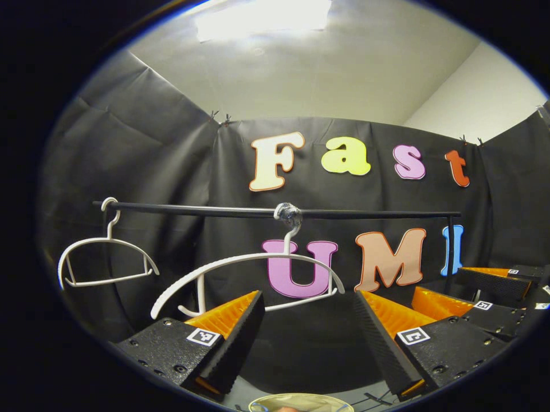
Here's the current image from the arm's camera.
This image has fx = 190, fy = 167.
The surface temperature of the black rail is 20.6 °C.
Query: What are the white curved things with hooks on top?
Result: They are clothes hangers.
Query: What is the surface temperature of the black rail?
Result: 20.6 °C
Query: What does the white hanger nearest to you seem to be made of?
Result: Probably plastic.
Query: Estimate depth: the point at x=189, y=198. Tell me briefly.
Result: The depth is 30.2 inches.
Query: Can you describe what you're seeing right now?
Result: Through a fisheye view, I see white hangers on a dark horizontal rail, orange-and-black gripper fingers in front, and colourful letters reading 'Fast UMI' on a black backdrop.
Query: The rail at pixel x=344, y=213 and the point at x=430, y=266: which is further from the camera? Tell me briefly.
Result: Looks like the point at x=430, y=266.
